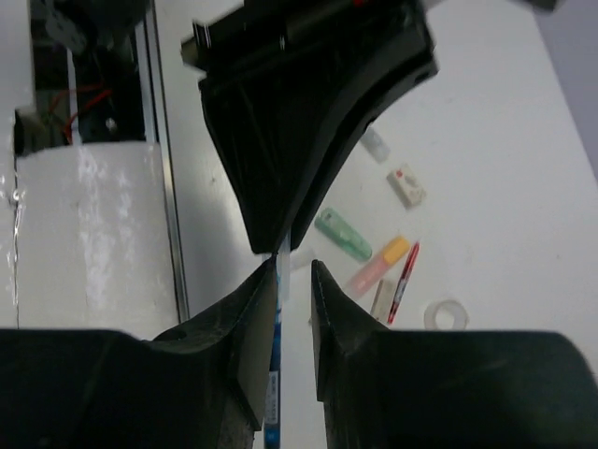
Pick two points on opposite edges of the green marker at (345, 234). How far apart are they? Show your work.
Physical size ≈ 2.9 cm
Opposite edges: (337, 244), (352, 227)
Size in the image = √((352 - 337)² + (244 - 227)²) = 23 px
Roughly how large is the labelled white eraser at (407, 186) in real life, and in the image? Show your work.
Physical size ≈ 5.5 cm
Opposite edges: (396, 170), (418, 203)
Size in the image = √((418 - 396)² + (203 - 170)²) = 40 px
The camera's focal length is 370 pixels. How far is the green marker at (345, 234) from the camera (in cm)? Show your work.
Depth = focal length · physical size / size in the image = 370 · 2.9 / 23 = 46.7 cm
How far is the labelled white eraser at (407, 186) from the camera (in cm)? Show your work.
Depth = focal length · physical size / size in the image = 370 · 5.5 / 40 = 50.9 cm
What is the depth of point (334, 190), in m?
0.488
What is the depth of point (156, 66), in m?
0.464
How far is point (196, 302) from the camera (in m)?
0.404
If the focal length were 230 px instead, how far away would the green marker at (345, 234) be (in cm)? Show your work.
Depth = focal length · physical size / size in the image = 230 · 2.9 / 23 = 29.0 cm
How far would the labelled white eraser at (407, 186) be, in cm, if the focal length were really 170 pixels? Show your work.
Depth = focal length · physical size / size in the image = 170 · 5.5 / 40 = 23.4 cm
